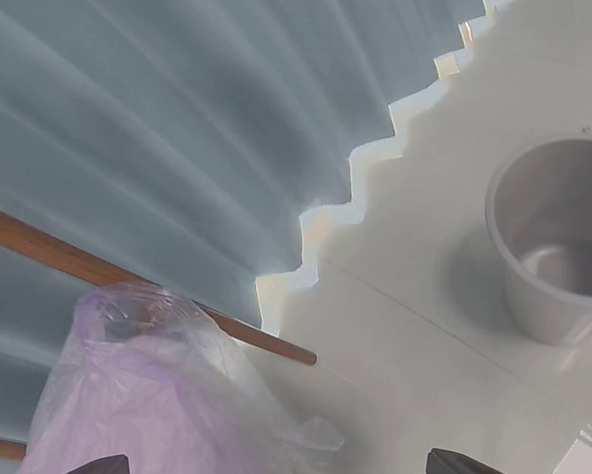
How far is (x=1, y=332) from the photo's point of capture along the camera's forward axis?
13.63 inches

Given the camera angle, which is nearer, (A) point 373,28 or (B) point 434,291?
(B) point 434,291

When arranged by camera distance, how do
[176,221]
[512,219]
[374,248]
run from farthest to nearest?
[374,248]
[176,221]
[512,219]

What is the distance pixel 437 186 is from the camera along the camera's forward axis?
2.185 ft

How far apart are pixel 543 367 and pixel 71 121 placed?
75.3 cm

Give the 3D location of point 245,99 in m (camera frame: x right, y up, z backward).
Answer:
(-0.081, 0.232, -0.525)

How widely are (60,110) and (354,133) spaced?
59.1 centimetres

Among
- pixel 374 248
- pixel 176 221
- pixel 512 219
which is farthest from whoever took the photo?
pixel 374 248

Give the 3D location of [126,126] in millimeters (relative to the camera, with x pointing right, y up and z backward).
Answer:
(-216, 151, -384)

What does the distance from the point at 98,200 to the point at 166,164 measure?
112mm

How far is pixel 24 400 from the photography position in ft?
1.23

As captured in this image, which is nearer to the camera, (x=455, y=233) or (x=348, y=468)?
(x=348, y=468)

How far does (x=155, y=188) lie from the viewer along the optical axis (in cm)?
48.3

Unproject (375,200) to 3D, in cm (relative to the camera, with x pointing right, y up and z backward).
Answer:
(18.2, 8.5, -73.4)

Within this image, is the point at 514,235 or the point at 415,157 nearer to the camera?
the point at 514,235

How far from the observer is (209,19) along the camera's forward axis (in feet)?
1.35

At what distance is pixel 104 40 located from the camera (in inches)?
14.69

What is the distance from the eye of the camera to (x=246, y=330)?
0.41 meters

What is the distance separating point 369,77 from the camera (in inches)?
25.28

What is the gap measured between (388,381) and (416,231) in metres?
0.30

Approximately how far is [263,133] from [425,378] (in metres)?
0.51

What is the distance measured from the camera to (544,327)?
0.35m

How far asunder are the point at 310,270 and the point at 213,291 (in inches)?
9.60
